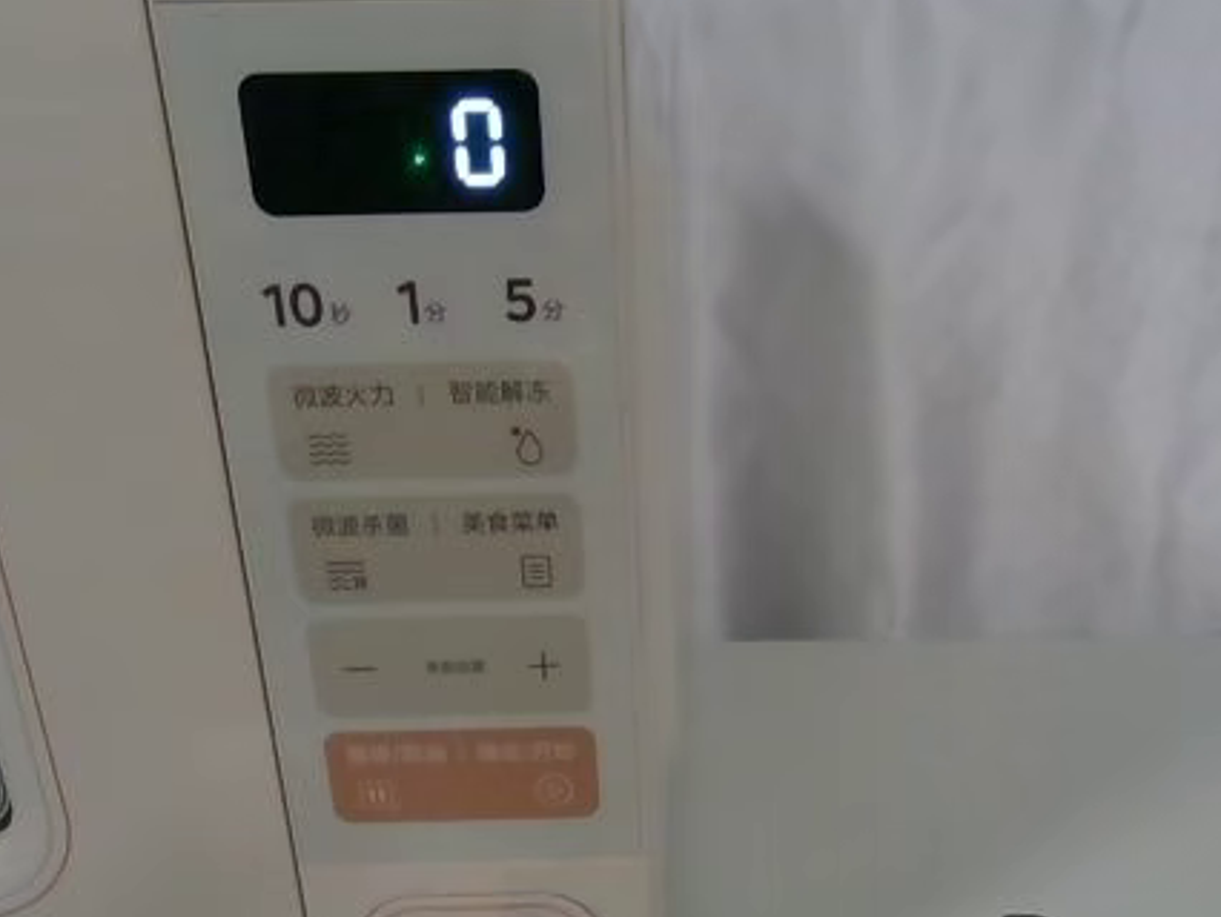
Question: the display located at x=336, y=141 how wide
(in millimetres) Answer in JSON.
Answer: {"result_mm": 24}

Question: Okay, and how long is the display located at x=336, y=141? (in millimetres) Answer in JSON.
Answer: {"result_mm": 52}

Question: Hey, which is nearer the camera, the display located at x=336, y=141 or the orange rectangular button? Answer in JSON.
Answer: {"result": "display"}

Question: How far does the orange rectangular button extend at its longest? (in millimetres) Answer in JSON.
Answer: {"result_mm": 59}

